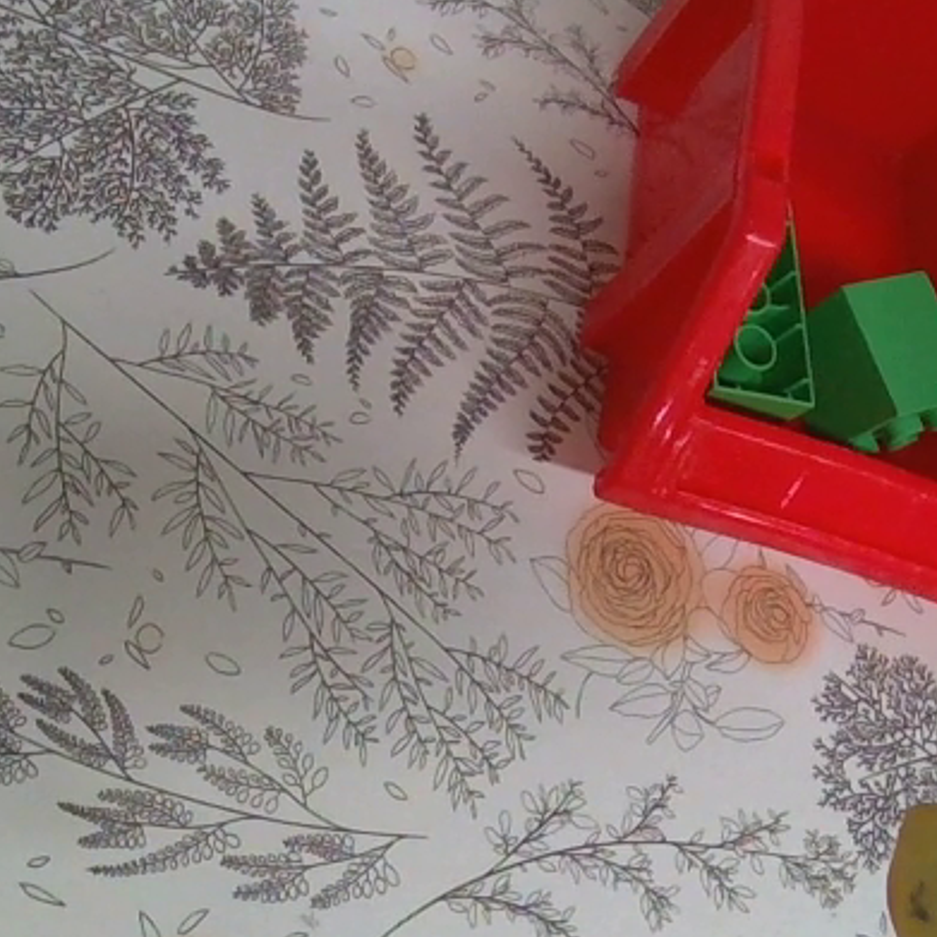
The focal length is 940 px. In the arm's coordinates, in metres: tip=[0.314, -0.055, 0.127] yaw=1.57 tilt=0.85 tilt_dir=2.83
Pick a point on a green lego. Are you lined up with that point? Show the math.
Green lego: pixel (895, 379)
Where the gripper would land if it went straight down: (246, 859)
Gap right in the image ≈ 0.158 m
Gap up in the image ≈ 0.117 m
Image right, in the arm's axes = (cos(yaw), sin(yaw)) = (cos(1.57), sin(1.57)) = (0.001, 1.000)
Image up, in the arm's axes = (-sin(yaw), cos(yaw)) = (-1.000, 0.001)
Move = gap right × image right + gap up × image up = 0.158 × (0.001, 1.000) + 0.117 × (-1.000, 0.001) = (-0.117, 0.158) m
Target = tip + move = (0.314, -0.055) + (-0.117, 0.158) = (0.197, 0.103) m
Distance to move = √((-0.117)² + 0.158²) = 0.197 m
Lined up (within 0.02 m)? 0.197 ≥ 0.02, so no
